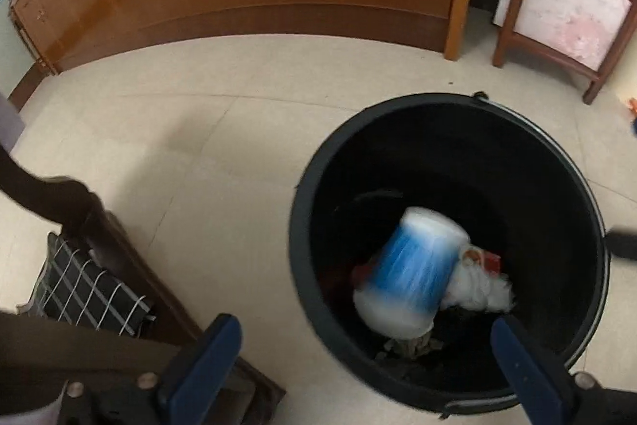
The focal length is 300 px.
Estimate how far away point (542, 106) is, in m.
0.56
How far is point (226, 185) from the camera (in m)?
0.49
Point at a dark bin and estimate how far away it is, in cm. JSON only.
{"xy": [470, 159], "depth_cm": 28.5}
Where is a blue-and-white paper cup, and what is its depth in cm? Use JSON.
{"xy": [400, 298], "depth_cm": 20.9}
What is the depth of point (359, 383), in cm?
36.6
